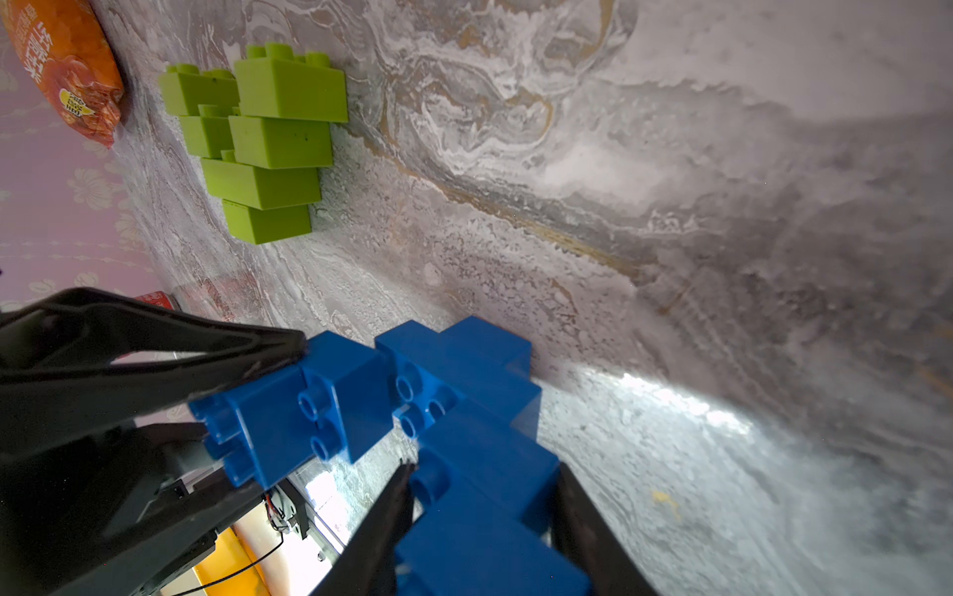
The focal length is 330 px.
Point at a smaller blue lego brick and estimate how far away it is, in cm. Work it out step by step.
Position in the image: (471, 448)
Edge pixels: (419, 448), (557, 477)
Apparent span = √((557 − 419)² + (477 − 448)²) = 141 px
Real span ≈ 3.5 cm
Distance from the camera = focal length × real span ÷ apparent span = 330 × 3.5 ÷ 141 = 8.2 cm
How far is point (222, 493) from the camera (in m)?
0.108
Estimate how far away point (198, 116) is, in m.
0.175
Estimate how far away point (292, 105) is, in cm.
13.4
